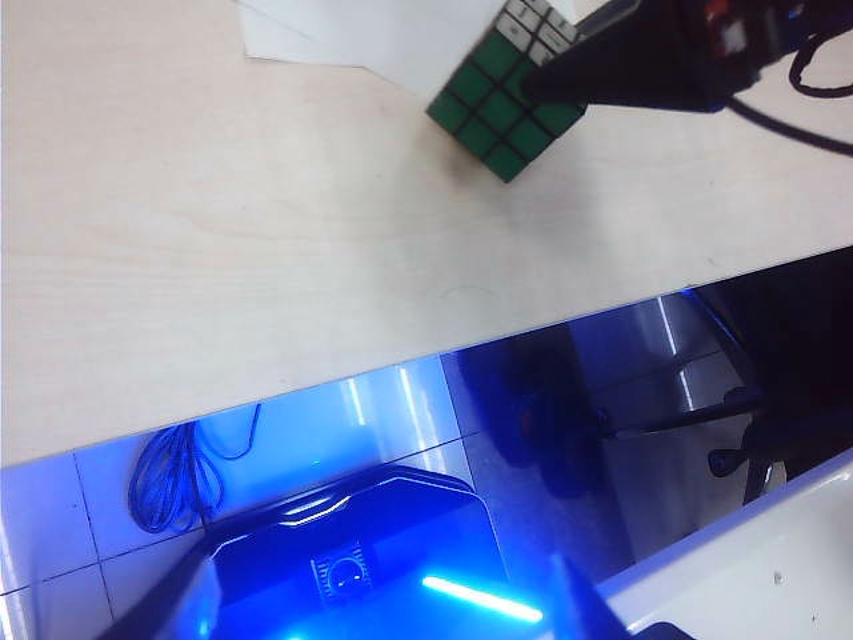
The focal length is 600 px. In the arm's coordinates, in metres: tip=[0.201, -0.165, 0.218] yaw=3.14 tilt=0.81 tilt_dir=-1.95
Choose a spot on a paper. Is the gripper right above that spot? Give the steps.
Paper: pixel (413, 43)
Spot straight below the gripper: (209, 473)
Offset right in the picture ≈ 0.063 m
Offset up in the picture ≈ 0.248 m
Picture right, in the arm's axes = (cos(yaw), sin(yaw)) = (cos(3.14), sin(3.14)) = (-1.000, 0.002)
Picture up, in the arm's axes = (-sin(yaw), cos(yaw)) = (-0.002, -1.000)
Move = offset right × picture right + offset up × picture up = 0.063 × (-1.000, 0.002) + 0.248 × (-0.002, -1.000) = (-0.063, -0.248) m
Target = tip + move = (0.201, -0.165) + (-0.063, -0.248) = (0.138, -0.413) m
Distance to move = √((-0.063)² + (-0.248)²) = 0.256 m
Lined up (within 0.02 m)? 0.256 ≥ 0.02, so no
